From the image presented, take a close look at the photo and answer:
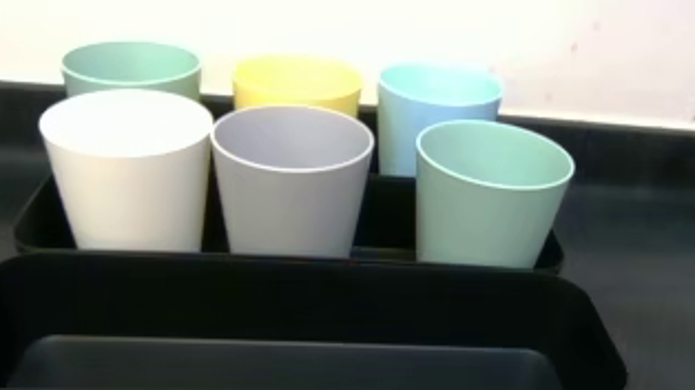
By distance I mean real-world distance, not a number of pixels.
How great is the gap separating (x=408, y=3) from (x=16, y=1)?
0.815 feet

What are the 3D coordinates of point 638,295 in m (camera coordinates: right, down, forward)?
(0.177, 0.061, 0.421)

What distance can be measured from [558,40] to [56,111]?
32.2cm

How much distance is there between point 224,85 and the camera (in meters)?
0.514

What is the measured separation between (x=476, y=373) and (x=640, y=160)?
273mm

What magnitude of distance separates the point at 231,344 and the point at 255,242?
50mm

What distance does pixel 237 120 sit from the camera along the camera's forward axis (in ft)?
1.243

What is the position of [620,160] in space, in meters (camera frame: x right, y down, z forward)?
(0.204, -0.025, 0.527)

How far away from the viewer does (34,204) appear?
1.202 feet

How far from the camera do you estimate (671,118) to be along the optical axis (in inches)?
20.83

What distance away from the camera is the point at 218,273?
12.84 inches

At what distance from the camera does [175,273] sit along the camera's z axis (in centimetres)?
32.6

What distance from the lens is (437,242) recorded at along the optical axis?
361 mm

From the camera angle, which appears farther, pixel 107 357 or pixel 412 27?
pixel 412 27

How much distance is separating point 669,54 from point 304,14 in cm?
25.5

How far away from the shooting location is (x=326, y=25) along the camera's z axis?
0.495 meters

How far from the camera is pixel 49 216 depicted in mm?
374

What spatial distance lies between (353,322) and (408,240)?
3.83 inches

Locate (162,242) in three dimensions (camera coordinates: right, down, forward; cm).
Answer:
(-8.8, 2.4, 35.0)

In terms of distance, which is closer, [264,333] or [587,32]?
[264,333]
